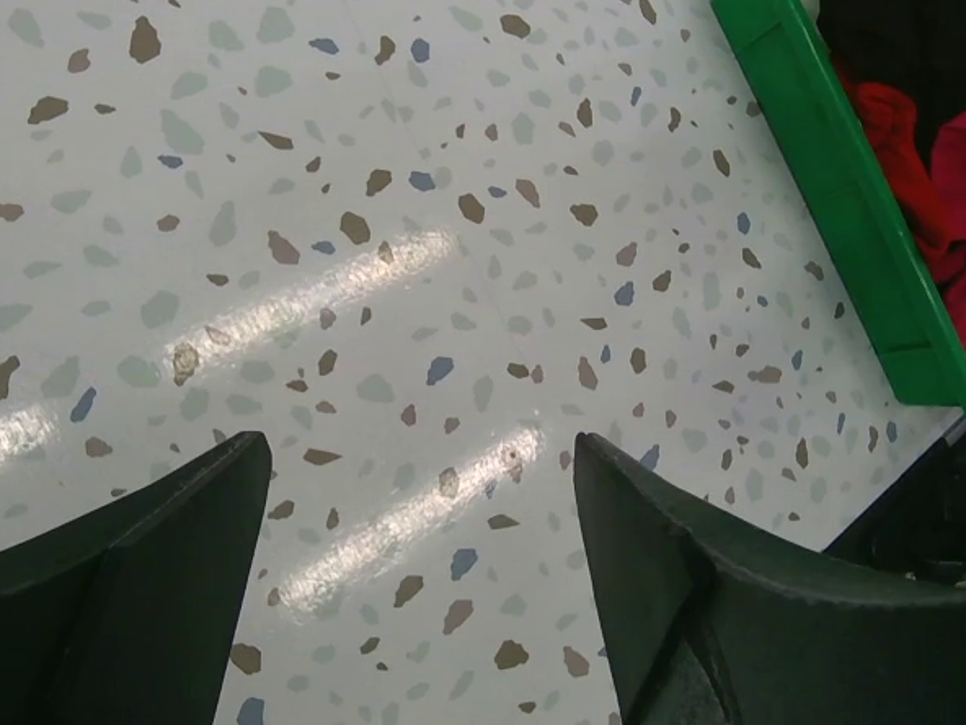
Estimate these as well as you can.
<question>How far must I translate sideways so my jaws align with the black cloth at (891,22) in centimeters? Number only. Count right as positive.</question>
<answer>27.1</answer>
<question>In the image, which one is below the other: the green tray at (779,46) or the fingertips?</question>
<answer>the fingertips</answer>
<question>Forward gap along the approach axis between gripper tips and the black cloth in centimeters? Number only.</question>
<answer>30.7</answer>
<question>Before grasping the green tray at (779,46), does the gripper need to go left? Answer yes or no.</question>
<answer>no</answer>
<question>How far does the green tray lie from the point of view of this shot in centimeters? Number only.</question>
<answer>43.3</answer>
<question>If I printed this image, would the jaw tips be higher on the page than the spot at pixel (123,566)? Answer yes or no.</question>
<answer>yes</answer>
